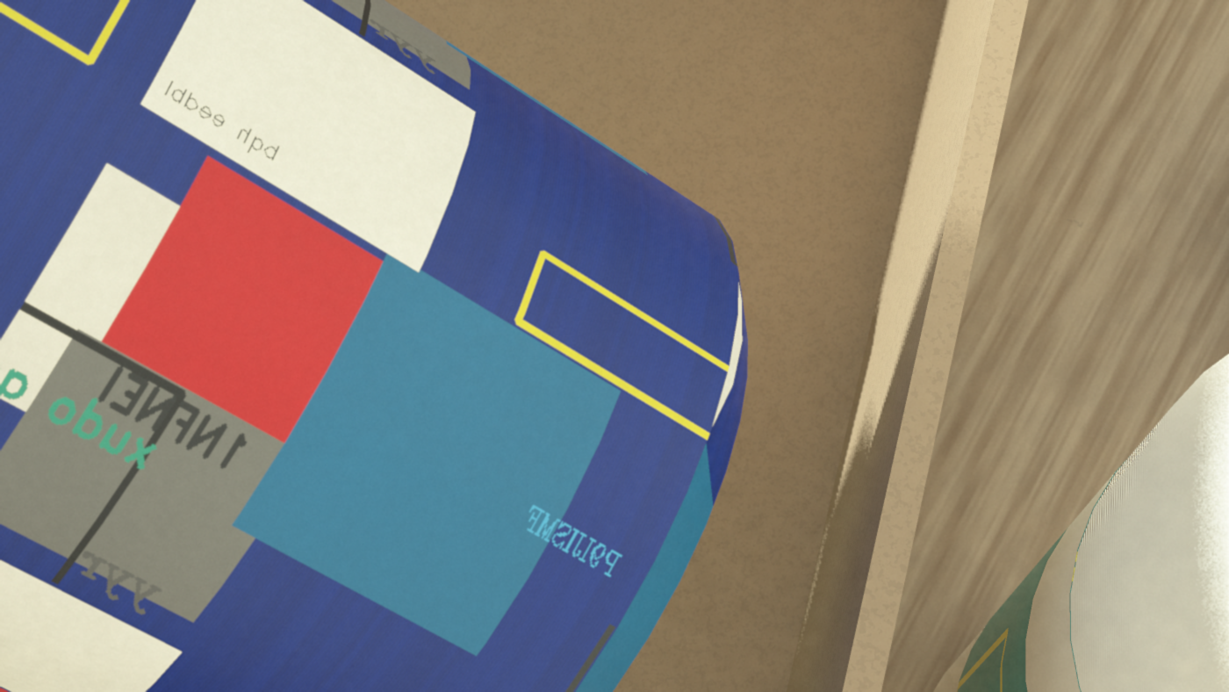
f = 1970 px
I'm checking: the surface at column 991, row 58 further than 300mm from the camera? Answer yes or no. Answer: no
Depth check: which is nearer the camera, the surface at column 328, row 369 or the surface at column 657, row 43? Answer: the surface at column 328, row 369
How far does the camera sit from the surface at column 1114, row 606? (Unit: mm) Answer: 200mm
Please estimate how far the surface at column 657, row 43 lies from the surface at column 991, row 58. (Unit: mm) Answer: 140mm
